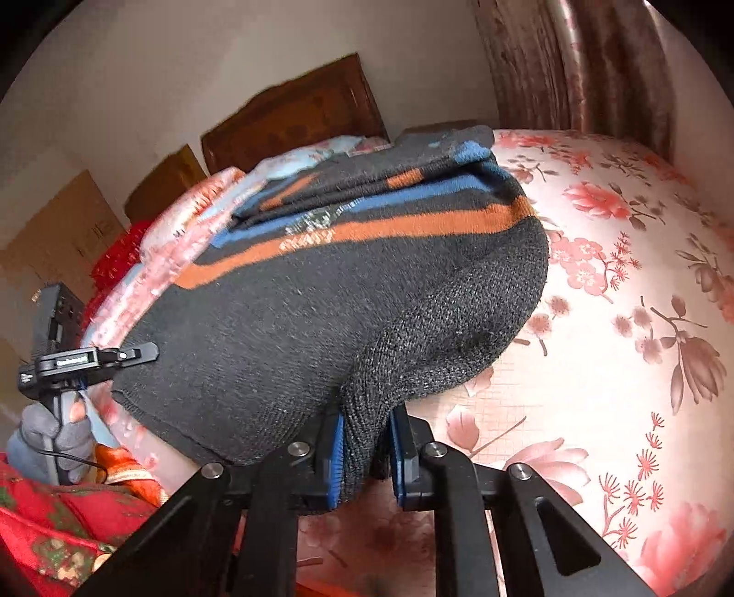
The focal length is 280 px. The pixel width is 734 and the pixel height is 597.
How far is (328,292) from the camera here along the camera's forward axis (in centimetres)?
18.9

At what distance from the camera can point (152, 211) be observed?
2155 millimetres

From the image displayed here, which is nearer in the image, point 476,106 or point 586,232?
point 586,232

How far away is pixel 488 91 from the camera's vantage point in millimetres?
1080

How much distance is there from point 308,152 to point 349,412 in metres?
1.299

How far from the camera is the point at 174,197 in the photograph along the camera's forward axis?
1.996m

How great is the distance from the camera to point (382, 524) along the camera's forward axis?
0.089 m

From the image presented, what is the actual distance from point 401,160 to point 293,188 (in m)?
0.162

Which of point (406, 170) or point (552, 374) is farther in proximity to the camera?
point (406, 170)

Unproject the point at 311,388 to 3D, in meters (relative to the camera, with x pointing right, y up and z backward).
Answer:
(-0.027, -0.037, -0.141)

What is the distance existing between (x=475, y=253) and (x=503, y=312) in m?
0.065

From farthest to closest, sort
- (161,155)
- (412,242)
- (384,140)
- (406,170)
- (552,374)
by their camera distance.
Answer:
(161,155)
(384,140)
(406,170)
(412,242)
(552,374)

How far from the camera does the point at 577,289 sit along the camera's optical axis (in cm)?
12.7

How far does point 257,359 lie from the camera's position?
0.168 metres

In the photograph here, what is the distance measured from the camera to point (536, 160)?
0.810ft

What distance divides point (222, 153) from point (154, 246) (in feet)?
3.771

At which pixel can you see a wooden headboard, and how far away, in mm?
(293, 123), 1486 mm

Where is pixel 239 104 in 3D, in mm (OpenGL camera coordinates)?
(-912, 1570, -1470)
